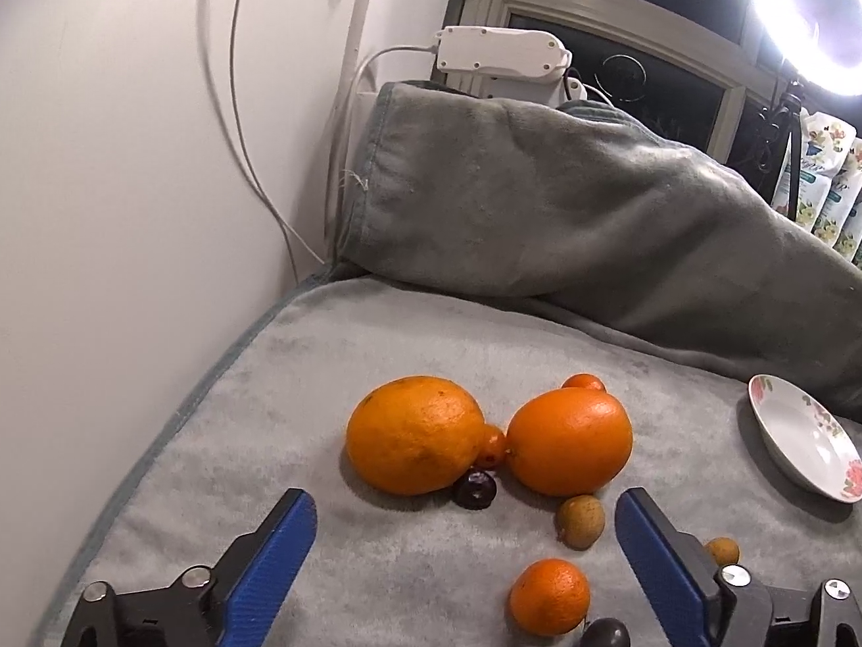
Prompt: open gripper how much for the smooth round large orange located at x=413, y=437, in meters? Roughly is fine.
Response: 0.07 m.

Prompt: What's the distance from my viewpoint to the smooth round large orange located at x=413, y=437, in meters? Roughly is fine.
Response: 0.18 m.

Prompt: I'd like the distance from the camera to the plate. [meters] Roughly is fine.
Response: 0.32 m.

